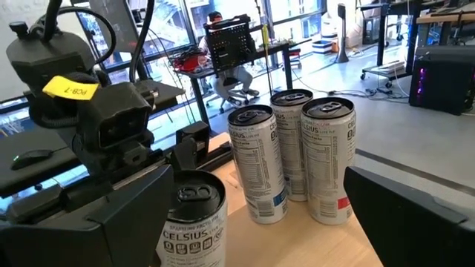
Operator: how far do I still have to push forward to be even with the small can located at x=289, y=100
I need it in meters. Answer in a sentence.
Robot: Depth-wise, along the approach, the small can located at x=289, y=100 lies in front of the fingers by 0.205 m.
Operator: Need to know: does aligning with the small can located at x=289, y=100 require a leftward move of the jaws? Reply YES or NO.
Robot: NO
